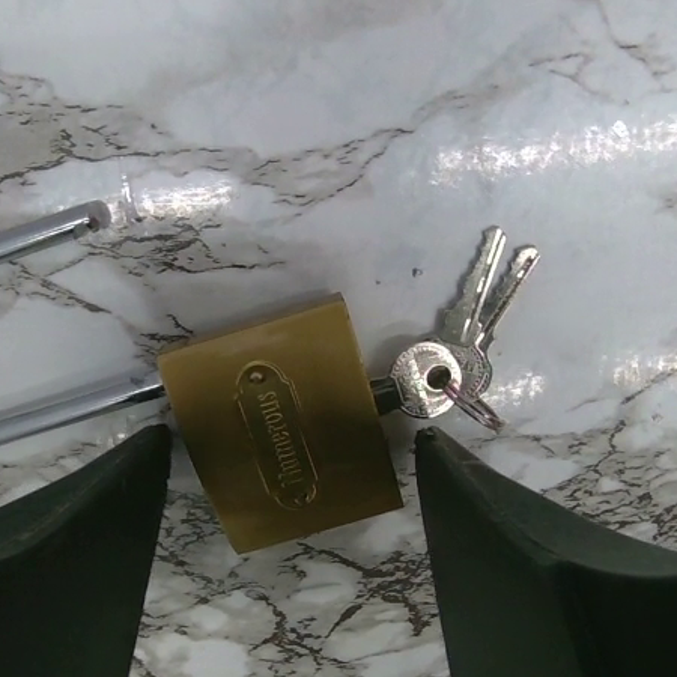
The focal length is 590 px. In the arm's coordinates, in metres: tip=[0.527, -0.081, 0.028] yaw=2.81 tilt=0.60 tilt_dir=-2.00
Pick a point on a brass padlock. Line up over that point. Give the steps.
Brass padlock: at (271, 396)
Spot straight below the gripper: (291, 436)
Gap right in the image ≈ -0.005 m
Gap up in the image ≈ 0.014 m
Image right, in the arm's axes = (cos(yaw), sin(yaw)) = (cos(2.81), sin(2.81)) = (-0.946, 0.326)
Image up, in the arm's axes = (-sin(yaw), cos(yaw)) = (-0.326, -0.946)
Move = gap right × image right + gap up × image up = -0.005 × (-0.946, 0.326) + 0.014 × (-0.326, -0.946) = (0.000, -0.015) m
Target = tip + move = (0.527, -0.081) + (0.000, -0.015) = (0.527, -0.096) m
Length of the move = √(0.000² + (-0.015)²) = 0.015 m
Lined up before the move (within 0.02 m)? 0.015 < 0.02, so yes
